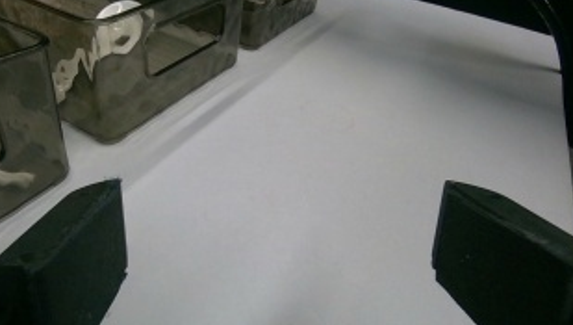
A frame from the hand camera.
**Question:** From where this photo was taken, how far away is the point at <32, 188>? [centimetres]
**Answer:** About 18.9 cm.

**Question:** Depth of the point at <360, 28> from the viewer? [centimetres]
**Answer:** The depth is 45.1 cm.

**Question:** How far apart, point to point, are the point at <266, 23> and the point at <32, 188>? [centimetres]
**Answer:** I get 24.4 cm.

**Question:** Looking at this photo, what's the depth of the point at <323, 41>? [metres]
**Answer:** 0.407 m or so.

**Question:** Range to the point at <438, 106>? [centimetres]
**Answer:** Depth: 34.7 cm.

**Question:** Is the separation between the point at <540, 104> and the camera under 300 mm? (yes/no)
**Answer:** no

